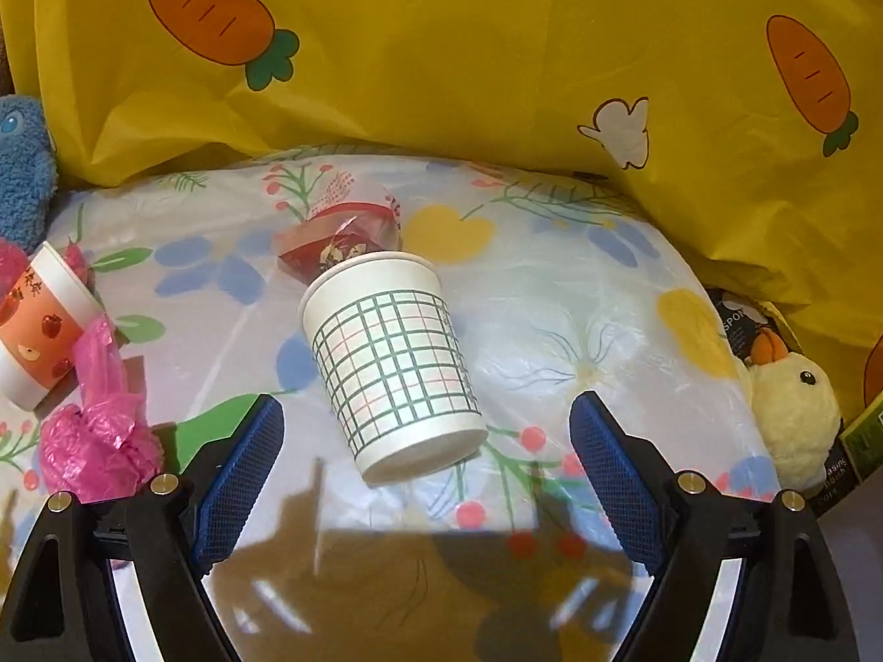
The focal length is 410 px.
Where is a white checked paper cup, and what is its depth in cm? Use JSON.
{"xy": [394, 365], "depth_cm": 14.1}
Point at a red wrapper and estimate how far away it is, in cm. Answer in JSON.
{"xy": [338, 244], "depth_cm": 22.0}
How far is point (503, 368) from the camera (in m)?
0.199
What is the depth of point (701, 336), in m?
0.215
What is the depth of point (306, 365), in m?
0.200
